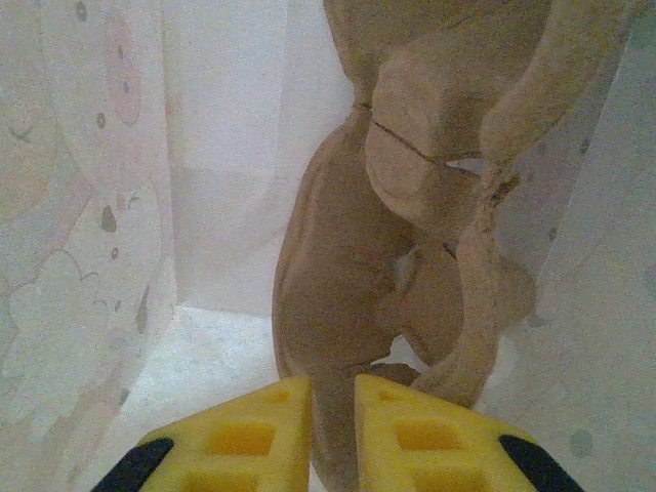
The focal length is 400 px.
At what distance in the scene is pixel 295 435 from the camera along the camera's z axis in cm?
6.5

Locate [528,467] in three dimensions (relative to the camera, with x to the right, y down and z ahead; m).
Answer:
(0.028, 0.032, 0.056)

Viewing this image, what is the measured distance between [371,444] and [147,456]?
3.4 centimetres

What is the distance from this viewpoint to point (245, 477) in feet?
0.19

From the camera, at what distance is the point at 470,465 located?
5.8cm

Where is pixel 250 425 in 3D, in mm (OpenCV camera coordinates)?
(-14, 32, 71)

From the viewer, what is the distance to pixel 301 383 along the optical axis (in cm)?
8.4

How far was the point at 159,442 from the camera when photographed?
63 millimetres

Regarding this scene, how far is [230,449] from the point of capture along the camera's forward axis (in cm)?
7.1

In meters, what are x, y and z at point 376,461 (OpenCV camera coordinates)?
(0.007, 0.032, 0.058)

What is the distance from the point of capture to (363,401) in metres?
0.08

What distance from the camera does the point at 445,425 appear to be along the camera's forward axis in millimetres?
70

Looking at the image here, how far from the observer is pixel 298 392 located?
0.08 meters
